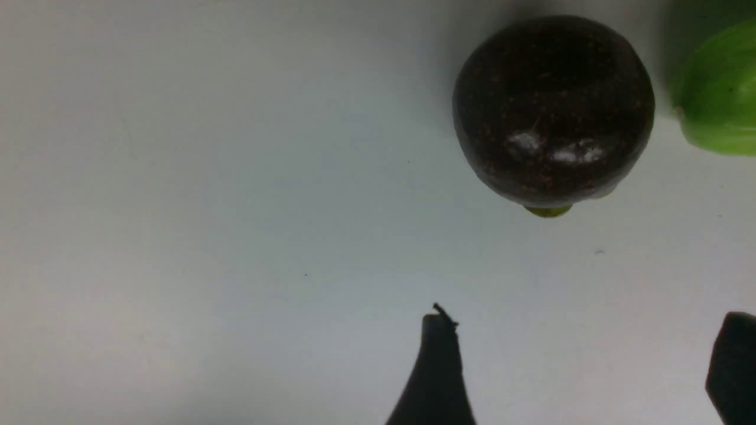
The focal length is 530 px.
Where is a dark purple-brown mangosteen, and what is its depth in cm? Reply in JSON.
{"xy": [552, 111], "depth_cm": 16.2}
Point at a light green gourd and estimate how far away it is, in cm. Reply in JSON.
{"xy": [717, 94], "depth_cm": 18.3}
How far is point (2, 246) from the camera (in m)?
0.21
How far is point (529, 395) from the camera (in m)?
0.24
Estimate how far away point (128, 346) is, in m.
0.23
